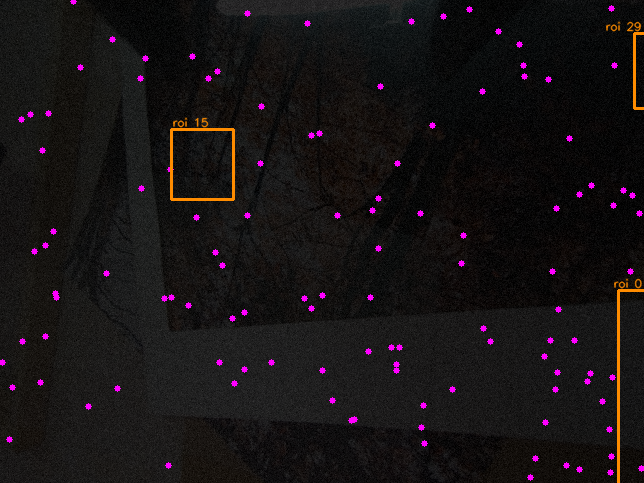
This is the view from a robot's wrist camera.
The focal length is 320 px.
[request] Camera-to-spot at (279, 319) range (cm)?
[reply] 17.9
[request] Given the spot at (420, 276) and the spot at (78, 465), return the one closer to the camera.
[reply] spot at (420, 276)
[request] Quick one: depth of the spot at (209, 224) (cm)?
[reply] 19.4
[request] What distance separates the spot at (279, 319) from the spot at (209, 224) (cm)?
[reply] 6.9
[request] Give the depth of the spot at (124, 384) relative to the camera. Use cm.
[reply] 23.1
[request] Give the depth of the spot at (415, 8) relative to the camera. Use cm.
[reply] 15.2
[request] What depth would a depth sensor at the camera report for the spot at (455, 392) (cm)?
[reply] 14.8
